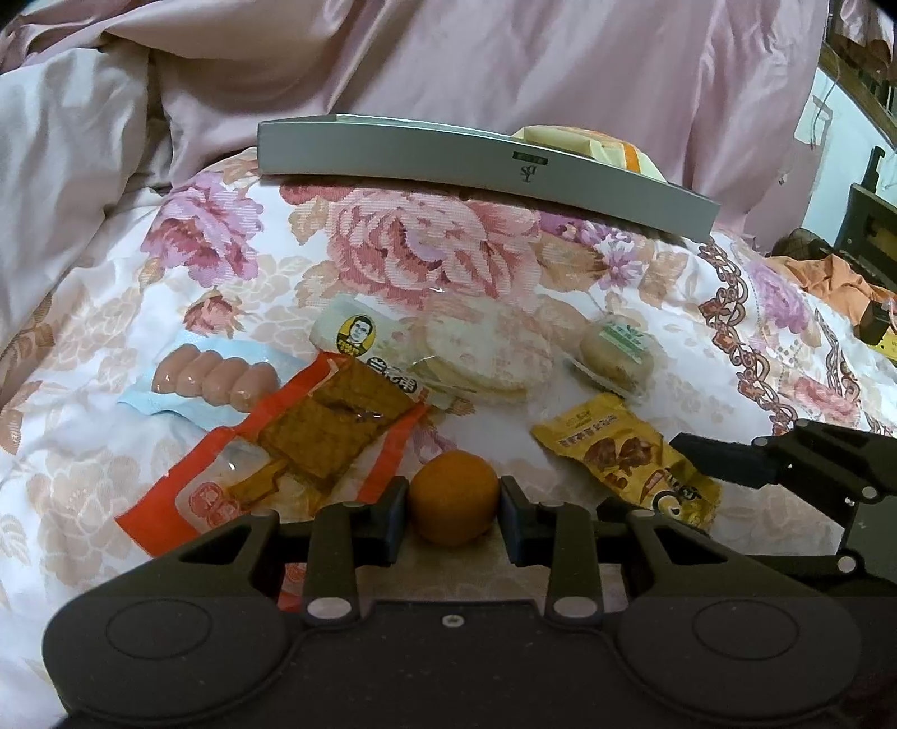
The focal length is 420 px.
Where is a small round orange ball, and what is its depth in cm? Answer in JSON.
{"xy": [453, 494], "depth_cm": 13.0}
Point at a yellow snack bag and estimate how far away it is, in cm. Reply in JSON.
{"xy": [618, 446], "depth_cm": 18.8}
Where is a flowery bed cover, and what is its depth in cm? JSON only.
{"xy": [238, 254], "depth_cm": 25.2}
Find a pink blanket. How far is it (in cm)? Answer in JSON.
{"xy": [705, 84], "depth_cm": 48.9}
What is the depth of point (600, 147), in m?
0.262
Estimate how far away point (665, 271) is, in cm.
29.2
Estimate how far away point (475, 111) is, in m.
0.476
